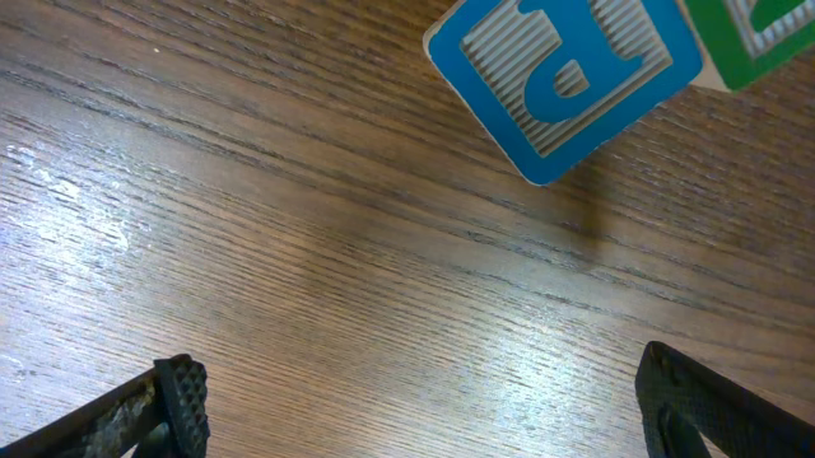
Vertically, in the gripper's view, how far is the blue-faced wooden letter cube near column 558, row 68 from the jaws' center line in cm? A rough figure will do. Spell it out.
=> up seven centimetres
distance left right from fingers to the blue-faced wooden letter cube near column 558, row 68 in cm? A rough figure will do. Spell it out.
=> right two centimetres
